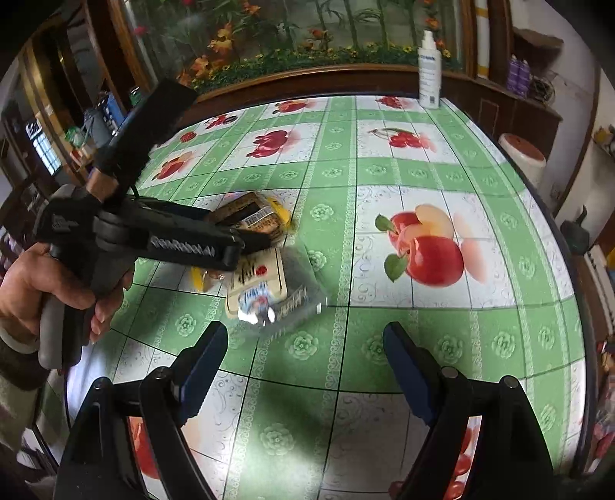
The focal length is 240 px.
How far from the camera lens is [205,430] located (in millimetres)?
121

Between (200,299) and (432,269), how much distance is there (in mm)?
190

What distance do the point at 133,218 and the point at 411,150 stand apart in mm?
304

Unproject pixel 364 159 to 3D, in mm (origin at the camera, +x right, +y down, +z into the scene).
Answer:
(72, -121, 262)

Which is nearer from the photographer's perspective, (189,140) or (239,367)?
(239,367)

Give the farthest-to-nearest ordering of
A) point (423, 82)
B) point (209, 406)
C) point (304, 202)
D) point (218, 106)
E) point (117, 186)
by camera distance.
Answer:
1. point (218, 106)
2. point (423, 82)
3. point (304, 202)
4. point (209, 406)
5. point (117, 186)

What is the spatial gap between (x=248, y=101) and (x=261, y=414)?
1.284m

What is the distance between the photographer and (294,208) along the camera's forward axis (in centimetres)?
23.0

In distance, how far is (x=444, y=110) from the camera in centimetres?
33.2

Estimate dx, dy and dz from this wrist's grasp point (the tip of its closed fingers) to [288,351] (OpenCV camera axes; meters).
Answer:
(-0.012, 0.024, 0.020)

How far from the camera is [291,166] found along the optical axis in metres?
0.279

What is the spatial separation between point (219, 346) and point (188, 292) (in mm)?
116

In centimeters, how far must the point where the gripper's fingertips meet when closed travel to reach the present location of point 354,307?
4.4

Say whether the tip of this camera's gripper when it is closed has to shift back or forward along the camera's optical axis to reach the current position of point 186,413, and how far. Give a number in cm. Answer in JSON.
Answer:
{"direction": "back", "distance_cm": 7.0}

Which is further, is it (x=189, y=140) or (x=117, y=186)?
(x=189, y=140)

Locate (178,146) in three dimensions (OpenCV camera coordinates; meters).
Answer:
(-0.288, -0.259, 0.442)

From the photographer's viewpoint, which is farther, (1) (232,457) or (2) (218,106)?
(2) (218,106)

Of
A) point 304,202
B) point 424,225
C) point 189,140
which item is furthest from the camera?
point 189,140

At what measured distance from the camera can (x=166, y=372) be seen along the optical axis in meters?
0.068

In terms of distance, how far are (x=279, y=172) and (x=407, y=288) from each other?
20.3 centimetres

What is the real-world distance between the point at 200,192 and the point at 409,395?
0.315 meters

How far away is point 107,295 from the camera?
119 mm

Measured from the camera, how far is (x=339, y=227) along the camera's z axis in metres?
0.205

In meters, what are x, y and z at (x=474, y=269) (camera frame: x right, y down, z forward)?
(0.136, 0.008, 0.155)

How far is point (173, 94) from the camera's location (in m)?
0.089

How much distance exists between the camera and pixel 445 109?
33.5cm

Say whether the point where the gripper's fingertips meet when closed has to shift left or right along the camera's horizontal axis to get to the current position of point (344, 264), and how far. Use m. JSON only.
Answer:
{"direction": "right", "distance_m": 0.029}
